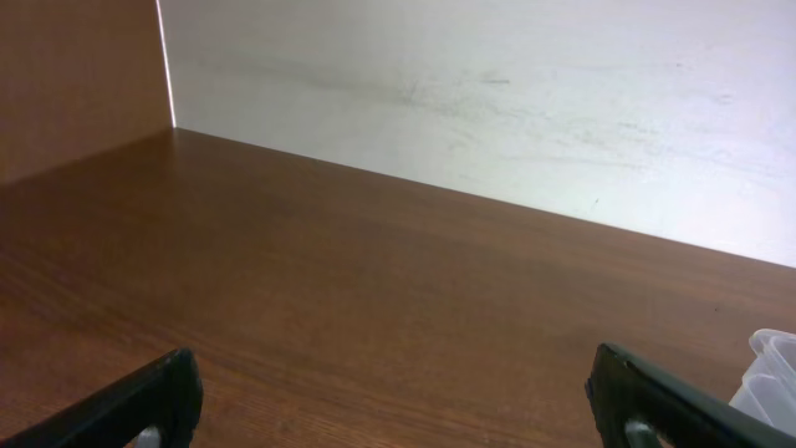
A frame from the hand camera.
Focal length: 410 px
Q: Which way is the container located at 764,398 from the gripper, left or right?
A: right
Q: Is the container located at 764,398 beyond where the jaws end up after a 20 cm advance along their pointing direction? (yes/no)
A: no
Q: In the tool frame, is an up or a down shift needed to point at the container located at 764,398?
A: down
